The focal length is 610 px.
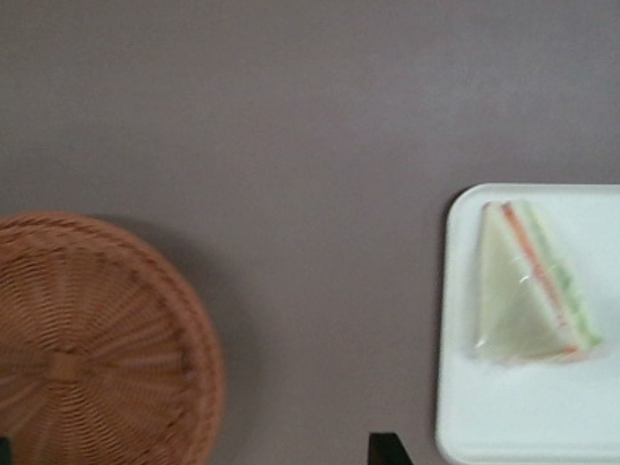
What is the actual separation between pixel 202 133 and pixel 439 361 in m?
0.303

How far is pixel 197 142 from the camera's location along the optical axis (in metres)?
0.542

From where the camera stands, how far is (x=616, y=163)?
561mm

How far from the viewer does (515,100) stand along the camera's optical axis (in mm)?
550

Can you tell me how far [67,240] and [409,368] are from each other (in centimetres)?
33.0

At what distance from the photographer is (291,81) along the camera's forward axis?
1.770ft

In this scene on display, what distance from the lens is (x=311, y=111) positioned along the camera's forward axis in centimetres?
54.4

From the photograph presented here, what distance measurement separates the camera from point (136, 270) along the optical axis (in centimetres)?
51.9

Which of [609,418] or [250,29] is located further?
[609,418]

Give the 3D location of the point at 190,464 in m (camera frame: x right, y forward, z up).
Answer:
(-0.105, 0.525, -0.202)

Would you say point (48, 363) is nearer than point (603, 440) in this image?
Yes

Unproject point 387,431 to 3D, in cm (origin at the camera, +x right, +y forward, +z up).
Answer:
(7.3, 58.6, -18.9)

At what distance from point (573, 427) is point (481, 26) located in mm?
380

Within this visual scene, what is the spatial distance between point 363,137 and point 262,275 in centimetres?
15.3

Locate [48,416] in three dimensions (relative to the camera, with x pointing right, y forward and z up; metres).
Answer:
(-0.246, 0.557, -0.173)

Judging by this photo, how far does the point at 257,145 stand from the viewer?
1.789 feet

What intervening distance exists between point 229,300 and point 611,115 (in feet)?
1.239

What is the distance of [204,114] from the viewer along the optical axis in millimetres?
539

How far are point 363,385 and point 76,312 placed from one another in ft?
0.900

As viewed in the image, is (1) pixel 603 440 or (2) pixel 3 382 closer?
(2) pixel 3 382

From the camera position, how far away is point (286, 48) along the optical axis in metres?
0.536
